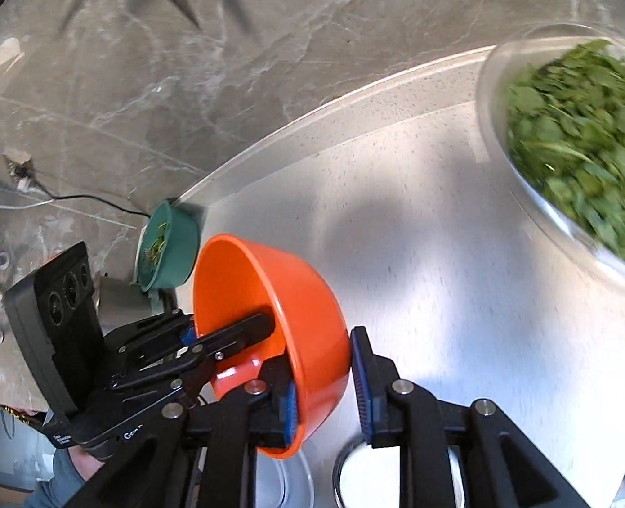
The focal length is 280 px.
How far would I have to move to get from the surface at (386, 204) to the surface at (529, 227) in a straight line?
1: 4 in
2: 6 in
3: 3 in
2
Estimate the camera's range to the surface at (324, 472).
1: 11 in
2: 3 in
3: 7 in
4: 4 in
1
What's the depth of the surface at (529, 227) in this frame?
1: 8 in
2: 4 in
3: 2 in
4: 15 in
1
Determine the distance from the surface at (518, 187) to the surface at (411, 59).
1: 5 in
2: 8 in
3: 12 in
2
